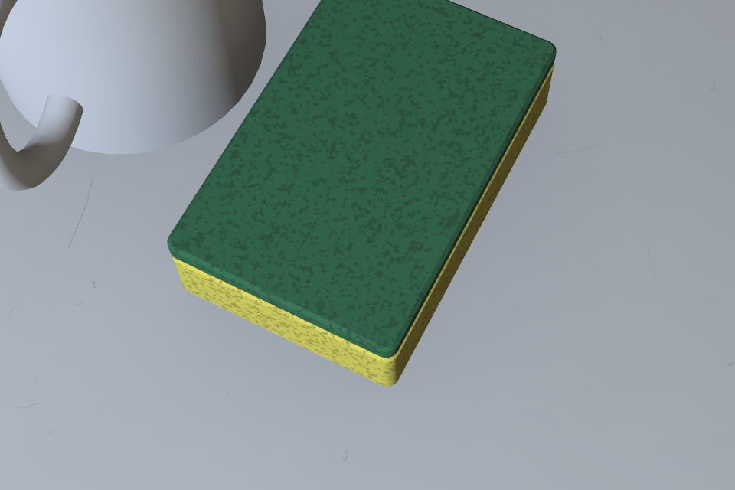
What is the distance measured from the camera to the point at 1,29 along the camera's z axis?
29.1 centimetres

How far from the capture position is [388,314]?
0.32 meters

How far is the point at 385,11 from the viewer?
1.171 ft

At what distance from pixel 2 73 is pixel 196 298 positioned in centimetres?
8.2

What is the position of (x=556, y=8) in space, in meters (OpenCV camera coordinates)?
(0.057, -0.071, 0.390)

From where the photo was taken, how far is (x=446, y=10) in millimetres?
356

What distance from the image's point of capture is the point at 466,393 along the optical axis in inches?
13.35

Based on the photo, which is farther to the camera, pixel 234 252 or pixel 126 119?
pixel 126 119

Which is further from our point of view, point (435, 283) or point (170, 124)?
point (170, 124)

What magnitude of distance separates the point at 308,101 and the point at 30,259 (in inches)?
3.51

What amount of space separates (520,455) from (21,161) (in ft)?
0.48

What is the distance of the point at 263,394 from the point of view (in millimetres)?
340

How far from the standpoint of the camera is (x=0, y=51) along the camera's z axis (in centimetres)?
34.0

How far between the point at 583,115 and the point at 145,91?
12.4cm

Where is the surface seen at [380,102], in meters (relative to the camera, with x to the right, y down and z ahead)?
(0.004, -0.038, 0.344)

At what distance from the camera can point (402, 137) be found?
13.37 inches

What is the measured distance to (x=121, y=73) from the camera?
1.100ft

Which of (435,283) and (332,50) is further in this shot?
(332,50)

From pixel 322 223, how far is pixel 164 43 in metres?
0.06

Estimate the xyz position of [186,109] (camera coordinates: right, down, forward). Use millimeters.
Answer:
(-50, -38, 361)

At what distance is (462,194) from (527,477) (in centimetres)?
7.3
